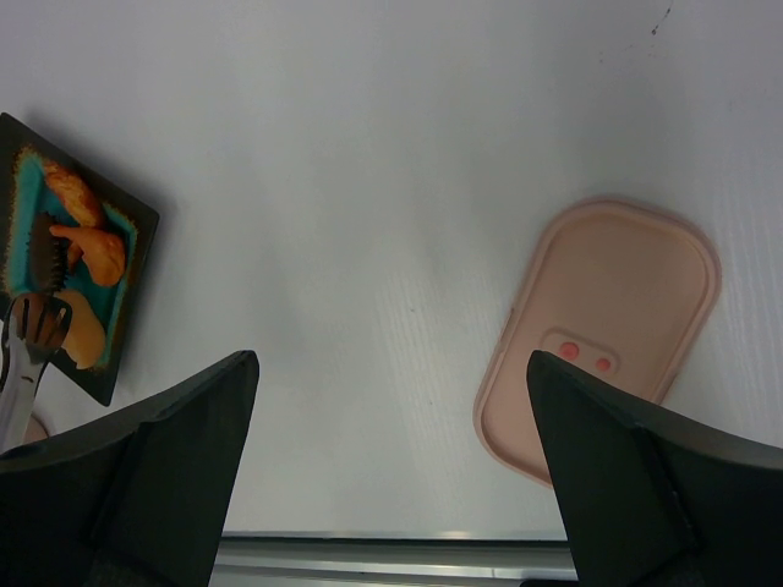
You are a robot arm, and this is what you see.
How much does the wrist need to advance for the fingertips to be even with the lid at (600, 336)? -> Something like 8.9 cm.
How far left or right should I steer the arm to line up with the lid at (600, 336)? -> Probably 12.7 cm to the right.
